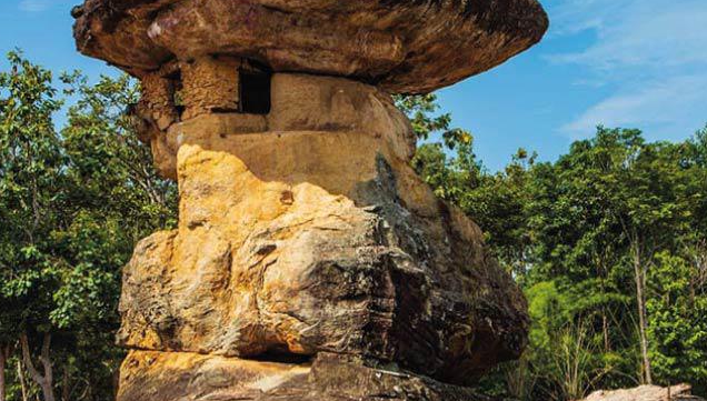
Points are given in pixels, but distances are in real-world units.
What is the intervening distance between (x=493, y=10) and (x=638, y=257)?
772 inches

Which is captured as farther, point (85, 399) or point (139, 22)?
point (85, 399)

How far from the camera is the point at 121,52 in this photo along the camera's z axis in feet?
45.6

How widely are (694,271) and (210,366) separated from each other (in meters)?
22.2

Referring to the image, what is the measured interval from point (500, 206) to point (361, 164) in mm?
20761

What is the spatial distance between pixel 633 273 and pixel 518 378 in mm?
5146

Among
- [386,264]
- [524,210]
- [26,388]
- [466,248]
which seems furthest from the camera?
[524,210]

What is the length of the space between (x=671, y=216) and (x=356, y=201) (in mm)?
21422

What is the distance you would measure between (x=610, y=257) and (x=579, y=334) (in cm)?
339

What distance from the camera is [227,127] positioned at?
521 inches

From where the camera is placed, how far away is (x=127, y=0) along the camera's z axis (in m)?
12.8

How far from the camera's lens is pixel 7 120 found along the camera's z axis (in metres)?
21.4

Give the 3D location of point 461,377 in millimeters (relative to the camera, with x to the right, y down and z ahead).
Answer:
(1307, 2125, 13320)

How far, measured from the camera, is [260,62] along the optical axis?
13.5m

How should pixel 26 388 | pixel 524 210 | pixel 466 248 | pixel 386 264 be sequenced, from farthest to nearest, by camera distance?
pixel 524 210, pixel 26 388, pixel 466 248, pixel 386 264

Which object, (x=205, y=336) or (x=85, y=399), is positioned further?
(x=85, y=399)

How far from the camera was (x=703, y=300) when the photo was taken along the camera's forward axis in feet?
98.0

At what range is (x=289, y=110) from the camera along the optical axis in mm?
13187

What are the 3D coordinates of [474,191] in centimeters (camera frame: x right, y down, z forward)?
(353, -25, 3215)

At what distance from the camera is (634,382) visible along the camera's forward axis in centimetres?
3090

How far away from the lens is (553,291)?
31908mm

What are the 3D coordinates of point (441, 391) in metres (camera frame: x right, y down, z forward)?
(0.93, 2.00, 11.61)

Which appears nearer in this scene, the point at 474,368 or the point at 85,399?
the point at 474,368
